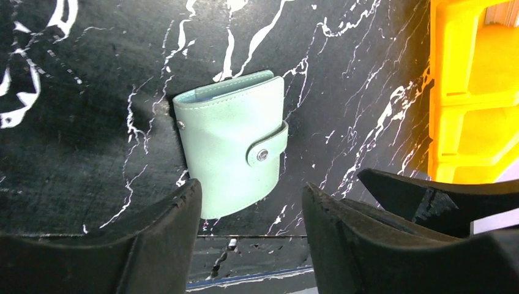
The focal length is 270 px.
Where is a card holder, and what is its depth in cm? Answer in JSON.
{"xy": [233, 128], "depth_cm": 17.4}
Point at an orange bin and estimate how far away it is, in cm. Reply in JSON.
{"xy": [474, 105], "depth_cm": 27.3}
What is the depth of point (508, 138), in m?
0.33
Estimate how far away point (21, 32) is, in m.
0.11
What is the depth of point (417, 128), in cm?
36.1
